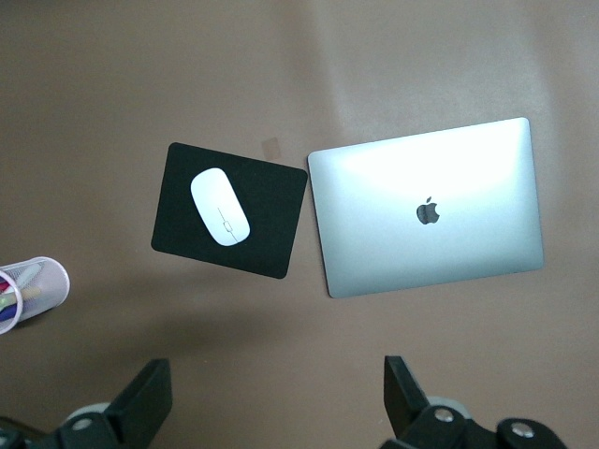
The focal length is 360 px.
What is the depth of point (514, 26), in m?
0.48
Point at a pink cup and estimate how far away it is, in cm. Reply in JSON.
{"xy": [33, 291], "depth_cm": 49.3}
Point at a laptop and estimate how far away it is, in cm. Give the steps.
Pixel: (430, 207)
Endpoints: (317, 225), (536, 192)
Apparent size = √((536 − 317)² + (225 − 192)²) = 221 px
Actual size ≈ 30.4 cm
Depth = focal length × actual size ÷ apparent size = 360 × 30.4 ÷ 221 = 49.5 cm
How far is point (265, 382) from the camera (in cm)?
54.6
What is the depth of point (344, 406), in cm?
54.1
